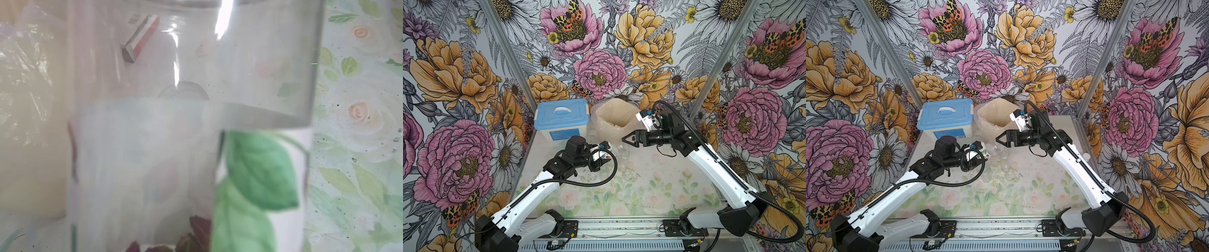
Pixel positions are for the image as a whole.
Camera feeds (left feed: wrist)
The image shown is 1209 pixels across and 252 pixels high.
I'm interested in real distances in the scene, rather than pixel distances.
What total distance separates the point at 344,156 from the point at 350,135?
0.033m

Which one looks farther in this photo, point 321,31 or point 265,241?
point 321,31

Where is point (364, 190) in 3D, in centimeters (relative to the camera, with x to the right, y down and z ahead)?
(19.9, 7.2, 32.5)

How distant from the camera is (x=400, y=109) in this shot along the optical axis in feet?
1.200

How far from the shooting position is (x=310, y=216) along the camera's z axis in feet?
1.047

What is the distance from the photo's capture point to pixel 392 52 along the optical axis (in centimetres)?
41.0

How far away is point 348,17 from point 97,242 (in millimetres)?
516

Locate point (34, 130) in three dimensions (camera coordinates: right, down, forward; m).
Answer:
(-0.114, 0.003, 0.155)

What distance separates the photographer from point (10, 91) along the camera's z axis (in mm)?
139

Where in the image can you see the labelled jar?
(189,121)

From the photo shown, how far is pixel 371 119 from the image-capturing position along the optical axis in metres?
0.365

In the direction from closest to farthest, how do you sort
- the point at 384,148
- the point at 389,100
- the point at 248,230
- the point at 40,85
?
the point at 248,230
the point at 40,85
the point at 384,148
the point at 389,100

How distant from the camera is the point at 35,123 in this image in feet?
0.504

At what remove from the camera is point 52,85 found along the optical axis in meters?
0.153

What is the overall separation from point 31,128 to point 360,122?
0.397m

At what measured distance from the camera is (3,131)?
0.482 ft

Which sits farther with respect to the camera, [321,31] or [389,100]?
[321,31]

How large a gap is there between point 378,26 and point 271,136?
0.518 m
